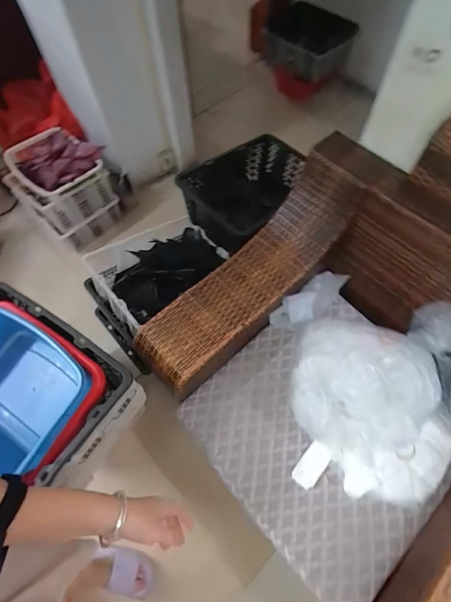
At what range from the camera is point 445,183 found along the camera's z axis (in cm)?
69.1

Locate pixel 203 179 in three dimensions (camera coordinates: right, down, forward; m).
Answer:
(-0.082, -0.456, 1.241)

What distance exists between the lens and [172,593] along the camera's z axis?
1081mm

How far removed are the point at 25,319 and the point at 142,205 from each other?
1059mm

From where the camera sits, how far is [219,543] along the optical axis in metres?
1.179

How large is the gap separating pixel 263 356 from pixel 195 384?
222 mm

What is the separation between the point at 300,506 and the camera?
0.834 metres

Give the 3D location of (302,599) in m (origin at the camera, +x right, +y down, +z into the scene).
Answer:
(0.243, 0.942, 1.042)

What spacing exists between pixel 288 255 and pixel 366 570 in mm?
809

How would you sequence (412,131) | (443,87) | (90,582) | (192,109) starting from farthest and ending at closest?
(192,109) → (90,582) → (412,131) → (443,87)

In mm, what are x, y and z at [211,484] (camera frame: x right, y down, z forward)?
(-59, 792, 1422)

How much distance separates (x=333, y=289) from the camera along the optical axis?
1078mm

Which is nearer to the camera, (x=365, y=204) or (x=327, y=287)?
(x=365, y=204)

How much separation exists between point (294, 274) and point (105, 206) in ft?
3.615

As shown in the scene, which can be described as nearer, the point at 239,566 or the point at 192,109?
the point at 239,566

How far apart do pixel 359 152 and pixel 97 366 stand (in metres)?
0.866

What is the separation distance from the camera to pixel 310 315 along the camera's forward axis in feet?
3.334

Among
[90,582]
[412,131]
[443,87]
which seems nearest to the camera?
[443,87]

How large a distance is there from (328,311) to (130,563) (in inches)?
41.60

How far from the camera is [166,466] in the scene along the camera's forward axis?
143.1 cm

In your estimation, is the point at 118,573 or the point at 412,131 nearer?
the point at 412,131

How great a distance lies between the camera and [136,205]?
5.645 ft

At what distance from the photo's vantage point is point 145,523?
446 millimetres
